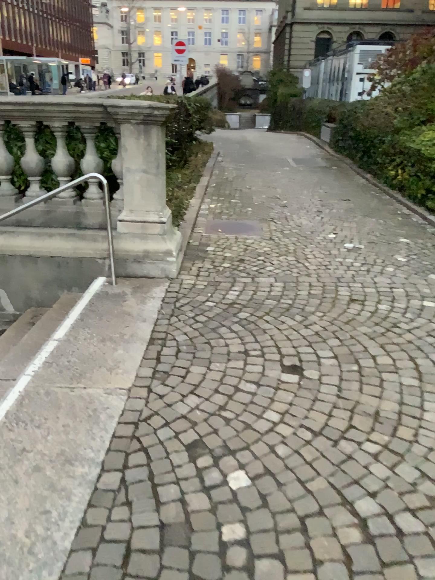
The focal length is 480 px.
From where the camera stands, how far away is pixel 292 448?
7.27ft

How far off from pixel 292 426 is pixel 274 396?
262 millimetres

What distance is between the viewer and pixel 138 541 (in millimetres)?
1728

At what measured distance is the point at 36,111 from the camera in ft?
13.4

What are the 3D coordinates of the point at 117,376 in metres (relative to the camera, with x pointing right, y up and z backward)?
(-0.57, -0.53, -2.74)

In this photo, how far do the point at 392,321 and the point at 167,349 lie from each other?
1625 millimetres

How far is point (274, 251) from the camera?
4945 millimetres

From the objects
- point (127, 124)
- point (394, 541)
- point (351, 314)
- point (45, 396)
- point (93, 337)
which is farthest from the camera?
point (127, 124)

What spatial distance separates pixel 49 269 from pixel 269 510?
308cm

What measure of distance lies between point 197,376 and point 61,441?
33.5 inches

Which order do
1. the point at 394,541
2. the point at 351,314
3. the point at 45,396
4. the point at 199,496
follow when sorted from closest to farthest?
the point at 394,541
the point at 199,496
the point at 45,396
the point at 351,314

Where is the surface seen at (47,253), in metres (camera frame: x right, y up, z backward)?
(-1.48, 0.26, -4.20)

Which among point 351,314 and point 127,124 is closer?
point 351,314

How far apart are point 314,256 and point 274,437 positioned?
9.24 ft

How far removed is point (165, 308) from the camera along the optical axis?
3639 millimetres

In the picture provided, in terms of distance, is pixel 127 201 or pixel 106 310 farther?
pixel 127 201

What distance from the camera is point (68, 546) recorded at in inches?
66.9

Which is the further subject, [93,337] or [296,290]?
[296,290]

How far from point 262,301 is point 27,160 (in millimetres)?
2432

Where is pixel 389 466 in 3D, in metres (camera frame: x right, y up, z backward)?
(0.76, -0.80, -2.09)

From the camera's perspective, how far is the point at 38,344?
132 inches

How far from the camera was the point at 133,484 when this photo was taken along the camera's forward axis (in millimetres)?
1979

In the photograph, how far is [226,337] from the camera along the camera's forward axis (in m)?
3.24
